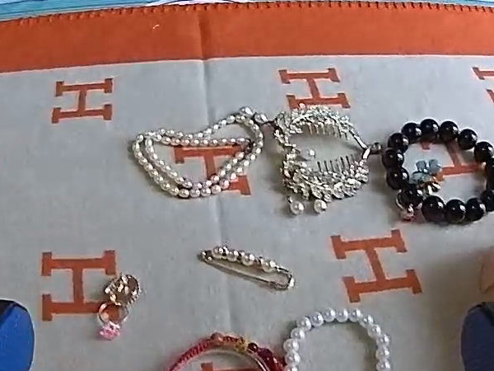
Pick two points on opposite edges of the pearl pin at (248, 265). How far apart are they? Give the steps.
True size: about 5.5 cm
Edge pixels: (203, 250), (294, 282)
Apparent size = sqrt((294 - 203)^2 + (282 - 250)^2) = 96 px
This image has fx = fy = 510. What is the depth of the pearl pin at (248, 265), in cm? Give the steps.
Distance from the camera = focal length * true size / apparent size = 510 * 5.5 / 96 = 29.2 cm
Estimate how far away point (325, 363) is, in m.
0.252
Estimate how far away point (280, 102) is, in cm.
36.9
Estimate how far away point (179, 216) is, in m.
0.306
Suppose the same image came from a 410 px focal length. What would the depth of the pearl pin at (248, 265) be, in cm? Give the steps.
Distance from the camera = focal length * true size / apparent size = 410 * 5.5 / 96 = 23.5 cm
